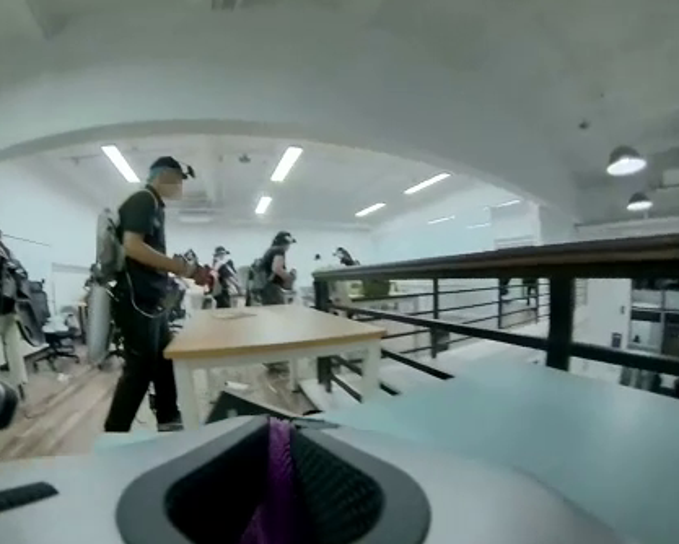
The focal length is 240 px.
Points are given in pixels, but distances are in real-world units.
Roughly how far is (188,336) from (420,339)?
7.770ft

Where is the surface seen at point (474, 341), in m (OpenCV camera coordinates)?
(1.773, 0.848, 3.046)

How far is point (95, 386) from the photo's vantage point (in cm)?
149.2

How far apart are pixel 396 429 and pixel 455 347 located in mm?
2997

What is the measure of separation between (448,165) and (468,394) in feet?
9.681

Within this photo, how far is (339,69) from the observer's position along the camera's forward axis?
6.394ft

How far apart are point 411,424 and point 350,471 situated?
0.978 feet

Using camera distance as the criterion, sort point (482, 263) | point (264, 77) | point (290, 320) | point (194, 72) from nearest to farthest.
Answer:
point (482, 263)
point (290, 320)
point (194, 72)
point (264, 77)

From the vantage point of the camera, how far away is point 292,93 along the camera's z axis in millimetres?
1765

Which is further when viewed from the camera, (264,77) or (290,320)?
(264,77)

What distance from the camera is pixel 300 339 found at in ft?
2.671

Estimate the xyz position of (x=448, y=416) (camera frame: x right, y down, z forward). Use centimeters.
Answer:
(16.7, 20.2, 32.2)

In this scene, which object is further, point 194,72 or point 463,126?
point 463,126

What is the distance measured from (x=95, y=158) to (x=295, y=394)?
4486 mm

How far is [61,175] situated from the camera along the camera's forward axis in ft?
7.608

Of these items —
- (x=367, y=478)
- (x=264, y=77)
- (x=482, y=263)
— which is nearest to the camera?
(x=367, y=478)

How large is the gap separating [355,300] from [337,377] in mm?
668

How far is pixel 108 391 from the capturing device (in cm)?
148.0

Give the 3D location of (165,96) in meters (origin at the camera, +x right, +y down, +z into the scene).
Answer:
(-1.178, -1.338, 1.307)

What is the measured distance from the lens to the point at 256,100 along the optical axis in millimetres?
1633

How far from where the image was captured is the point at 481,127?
274.8 centimetres

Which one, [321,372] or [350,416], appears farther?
[321,372]

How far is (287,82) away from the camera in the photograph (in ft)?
5.719
